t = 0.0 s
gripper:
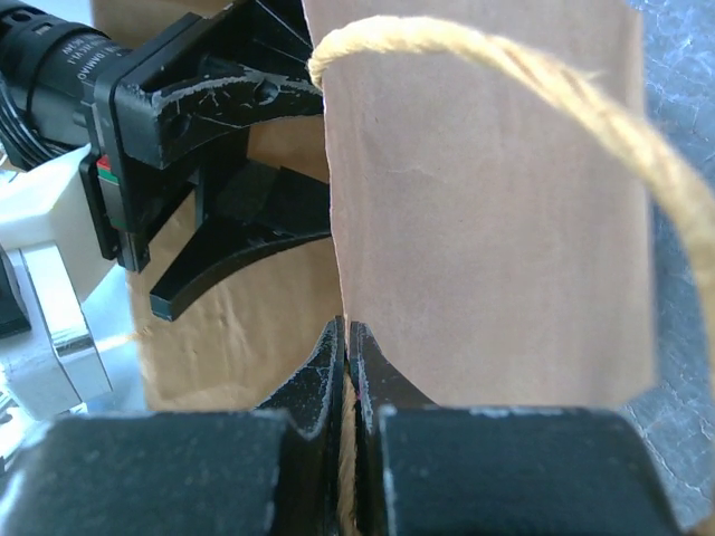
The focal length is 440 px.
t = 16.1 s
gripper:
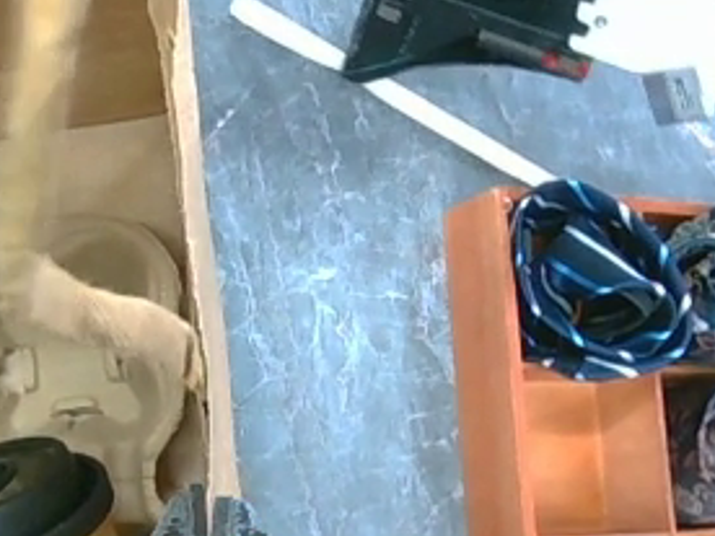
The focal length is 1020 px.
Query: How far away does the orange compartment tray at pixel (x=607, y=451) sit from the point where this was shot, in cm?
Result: 55.7
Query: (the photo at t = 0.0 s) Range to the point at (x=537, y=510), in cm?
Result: 3.0
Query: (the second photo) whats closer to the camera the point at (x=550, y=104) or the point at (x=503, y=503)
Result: point at (x=503, y=503)
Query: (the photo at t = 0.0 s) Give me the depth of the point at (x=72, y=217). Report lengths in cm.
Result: 13.6
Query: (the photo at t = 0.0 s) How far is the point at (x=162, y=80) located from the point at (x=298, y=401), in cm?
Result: 9.5
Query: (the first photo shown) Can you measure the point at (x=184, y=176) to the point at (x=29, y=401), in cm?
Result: 9.2
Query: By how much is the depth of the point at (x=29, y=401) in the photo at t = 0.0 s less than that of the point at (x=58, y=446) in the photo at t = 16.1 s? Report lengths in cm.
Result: 21.5
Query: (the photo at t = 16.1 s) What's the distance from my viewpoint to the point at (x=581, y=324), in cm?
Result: 52.4
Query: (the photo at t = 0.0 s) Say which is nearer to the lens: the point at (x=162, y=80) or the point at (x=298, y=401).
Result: point at (x=298, y=401)
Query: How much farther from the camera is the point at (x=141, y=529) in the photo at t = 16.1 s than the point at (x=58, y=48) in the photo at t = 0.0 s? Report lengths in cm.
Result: 22.4
